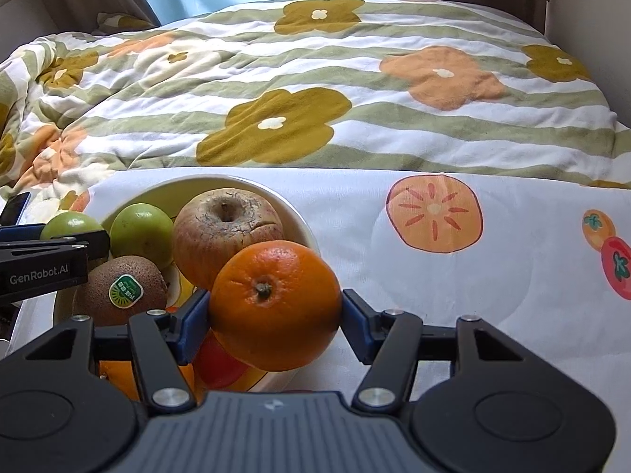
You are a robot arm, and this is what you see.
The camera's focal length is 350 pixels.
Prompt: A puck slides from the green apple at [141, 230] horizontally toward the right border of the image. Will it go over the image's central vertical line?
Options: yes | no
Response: yes

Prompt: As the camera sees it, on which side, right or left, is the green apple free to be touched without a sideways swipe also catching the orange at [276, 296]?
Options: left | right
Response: left

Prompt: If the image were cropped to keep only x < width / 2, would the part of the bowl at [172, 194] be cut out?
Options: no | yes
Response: no

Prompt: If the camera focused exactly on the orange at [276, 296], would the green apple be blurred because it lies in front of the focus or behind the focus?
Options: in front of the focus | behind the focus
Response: behind the focus

